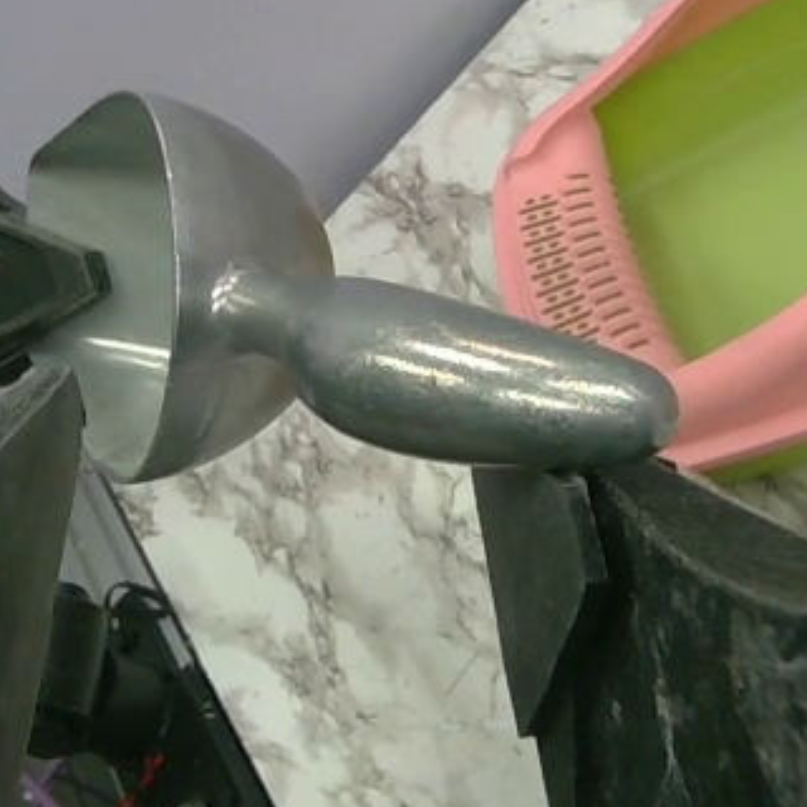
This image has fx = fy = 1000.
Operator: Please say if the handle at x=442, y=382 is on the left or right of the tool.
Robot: right
